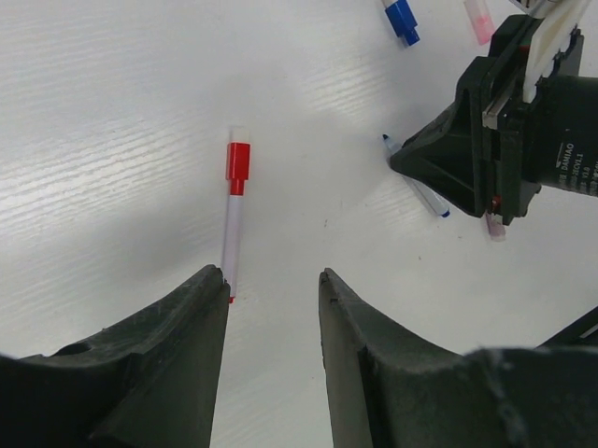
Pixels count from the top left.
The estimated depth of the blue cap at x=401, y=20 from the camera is 30.4 centimetres.
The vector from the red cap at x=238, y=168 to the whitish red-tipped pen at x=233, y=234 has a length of 4.3 centimetres.
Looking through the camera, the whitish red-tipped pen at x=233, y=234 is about 26.6 centimetres away.
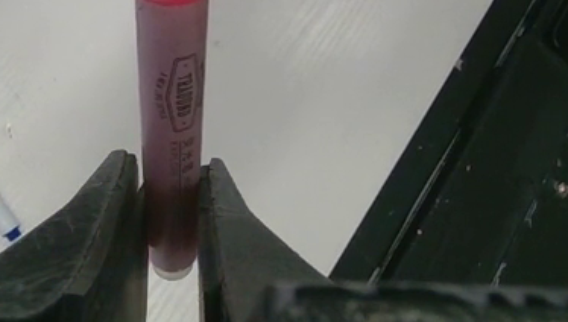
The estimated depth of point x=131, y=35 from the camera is 35.7 centimetres.
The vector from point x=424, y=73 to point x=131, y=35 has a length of 19.7 centimetres.
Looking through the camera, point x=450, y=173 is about 44.7 centimetres away.
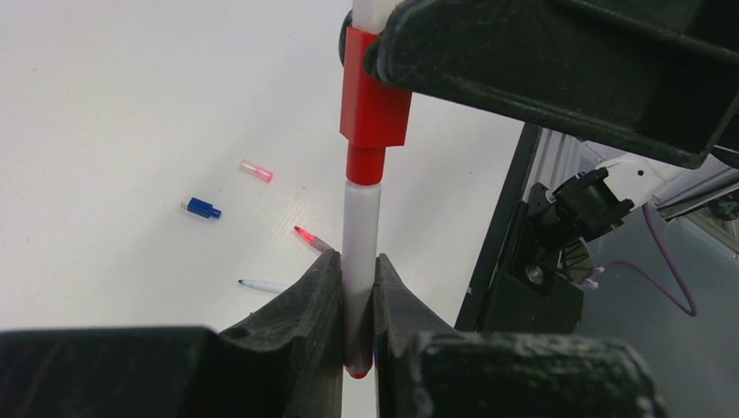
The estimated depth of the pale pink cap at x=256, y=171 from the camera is 47.7 centimetres.
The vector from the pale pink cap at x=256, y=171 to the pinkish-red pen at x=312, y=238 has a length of 10.9 centimetres.
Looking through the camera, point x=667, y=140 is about 9.5 centimetres away.
